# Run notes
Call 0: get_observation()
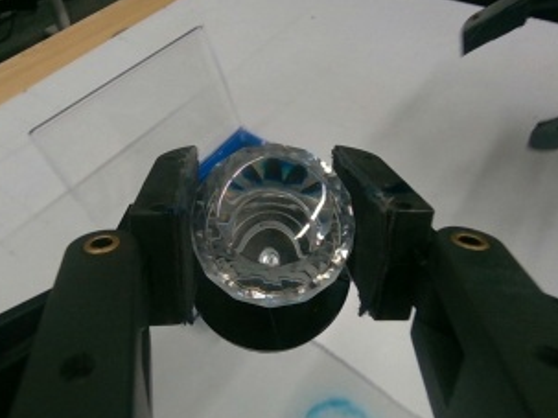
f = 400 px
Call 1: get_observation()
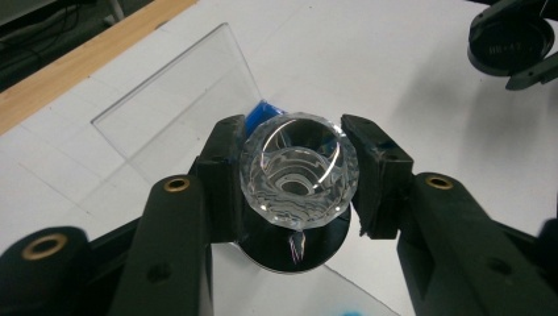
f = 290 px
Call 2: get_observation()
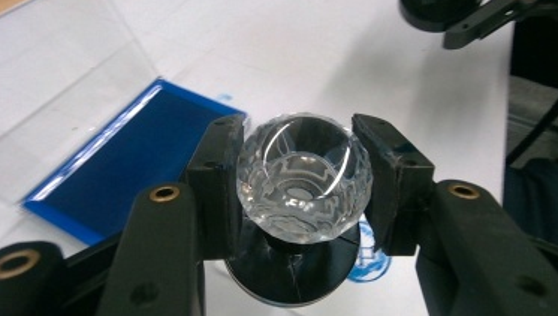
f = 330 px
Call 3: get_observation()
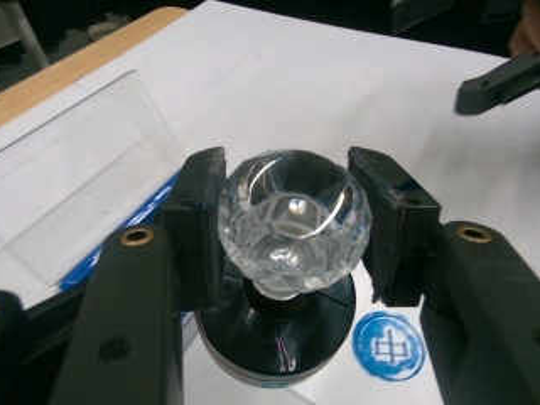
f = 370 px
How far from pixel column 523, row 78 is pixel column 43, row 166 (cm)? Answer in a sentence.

Between pixel column 43, row 166 and pixel column 523, row 78, the distance is 27.3 cm.

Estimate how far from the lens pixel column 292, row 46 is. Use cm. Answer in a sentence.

The estimated depth of pixel column 292, row 46 from the camera is 48.0 cm.

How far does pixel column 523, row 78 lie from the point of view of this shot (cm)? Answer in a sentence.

Looking through the camera, pixel column 523, row 78 is about 18.2 cm away.

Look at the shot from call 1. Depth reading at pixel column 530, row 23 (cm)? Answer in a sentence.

The image puts pixel column 530, row 23 at a depth of 21.8 cm.

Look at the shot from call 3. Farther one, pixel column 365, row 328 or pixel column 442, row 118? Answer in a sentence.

Measured from the camera, the farther of pixel column 365, row 328 and pixel column 442, row 118 is pixel column 442, row 118.

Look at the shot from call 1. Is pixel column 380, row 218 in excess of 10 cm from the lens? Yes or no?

No

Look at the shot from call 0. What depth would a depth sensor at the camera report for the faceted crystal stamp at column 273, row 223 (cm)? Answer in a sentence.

The faceted crystal stamp at column 273, row 223 appears at a camera distance of 9.9 cm.

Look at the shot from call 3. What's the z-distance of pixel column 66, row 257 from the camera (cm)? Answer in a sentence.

The z-distance from the camera to pixel column 66, row 257 is 26.4 cm.

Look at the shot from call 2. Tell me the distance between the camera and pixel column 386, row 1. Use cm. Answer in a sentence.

The distance between the lens and pixel column 386, row 1 is 38.6 cm.

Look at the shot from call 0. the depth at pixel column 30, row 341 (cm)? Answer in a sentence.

From the look of it, pixel column 30, row 341 is 6.7 cm from the camera.

